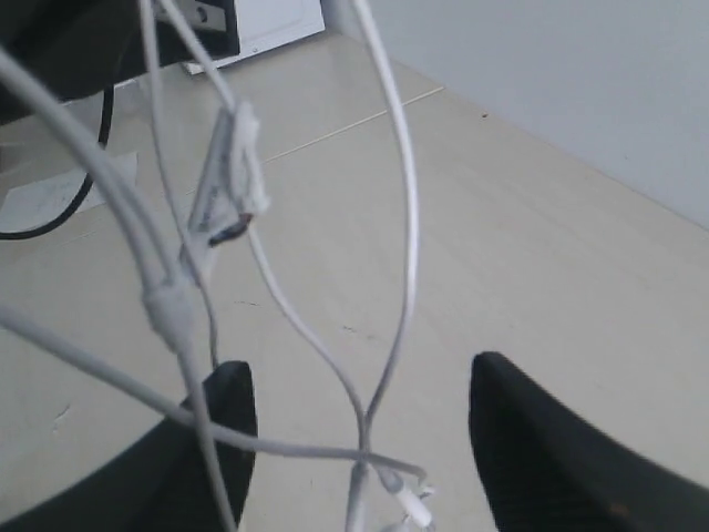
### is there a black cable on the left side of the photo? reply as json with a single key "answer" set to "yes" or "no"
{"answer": "yes"}

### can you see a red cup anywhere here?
no, there isn't one

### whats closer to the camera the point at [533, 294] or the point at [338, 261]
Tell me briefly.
The point at [533, 294] is closer.

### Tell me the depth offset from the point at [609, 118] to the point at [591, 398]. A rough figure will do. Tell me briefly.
That's about -16 centimeters.

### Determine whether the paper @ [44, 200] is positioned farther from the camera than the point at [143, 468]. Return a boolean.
true

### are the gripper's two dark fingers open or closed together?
open

